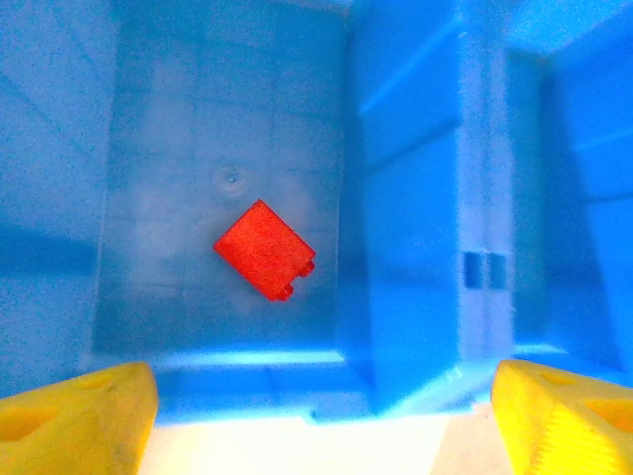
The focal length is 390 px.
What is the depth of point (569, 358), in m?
0.239
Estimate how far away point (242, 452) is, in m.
0.206
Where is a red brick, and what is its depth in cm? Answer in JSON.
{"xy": [263, 249], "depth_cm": 18.2}
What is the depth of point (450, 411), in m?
0.179
